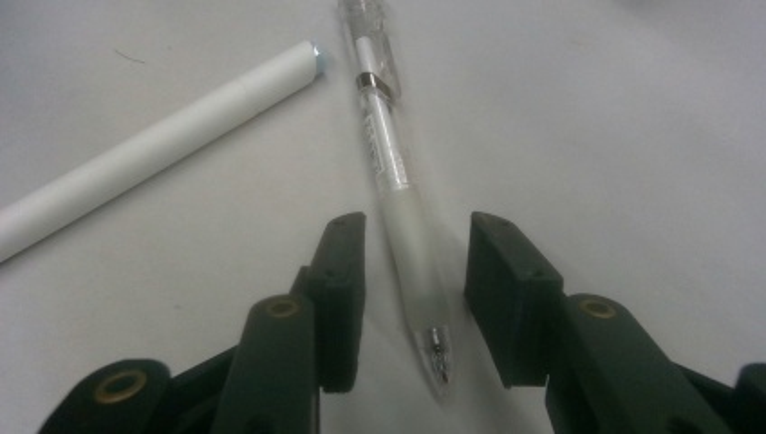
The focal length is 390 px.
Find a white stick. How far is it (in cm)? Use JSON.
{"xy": [181, 132], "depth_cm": 12.2}
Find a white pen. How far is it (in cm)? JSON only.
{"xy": [423, 297], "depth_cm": 10.7}
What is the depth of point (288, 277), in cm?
11.5
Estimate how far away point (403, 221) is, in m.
0.116
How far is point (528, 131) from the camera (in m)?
0.129
